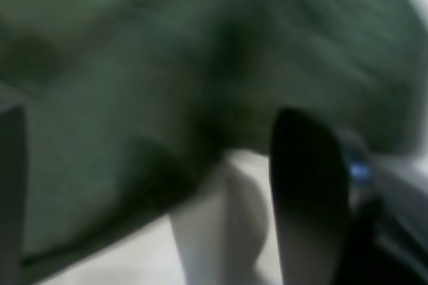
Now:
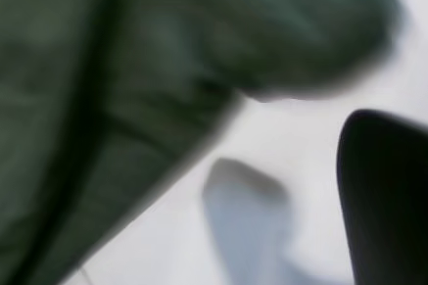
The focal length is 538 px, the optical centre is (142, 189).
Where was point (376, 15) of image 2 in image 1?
[410, 100]
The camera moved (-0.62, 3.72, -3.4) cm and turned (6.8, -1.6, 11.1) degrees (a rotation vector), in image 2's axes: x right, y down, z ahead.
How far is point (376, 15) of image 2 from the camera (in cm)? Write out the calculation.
Match in image 1: (410, 100)
Lens distortion: small
Corrected for the turn = (410, 100) rotated by (-6.8, 1.6, -11.1) degrees = (408, 113)
Shift in y = 113 − 15 = 98 px
Pixels from centre = 113 − 189 = -76 px
Depth = (focal length × move down − pixels from centre × move ahead) / shift = (538 × 3.72 − (-76) × (-3.4)) / 98 = (2001.36 − 258.4) / 98 = 1742.96 / 98 = 17.8 cm
